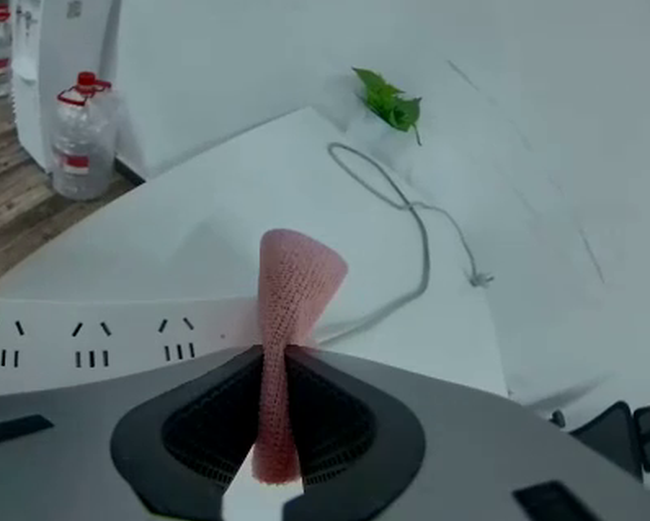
Seen from the camera, the power strip near (75, 333) lies at a depth of 8.5 cm.
The pink cloth near (289, 293) sits 11.9 cm from the camera.
The distance from the camera to the surface at (497, 173) is 61.7 cm.
The vector from the power strip near (75, 333) to the surface at (120, 69) has a length of 108.6 cm.
Out of the surface at (446, 185) and the surface at (466, 56), the one further from the camera is the surface at (446, 185).
The camera sees the surface at (250, 224) at a depth of 23.3 cm.
For the surface at (120, 69) versus the surface at (387, 234), the deeper object is the surface at (120, 69).
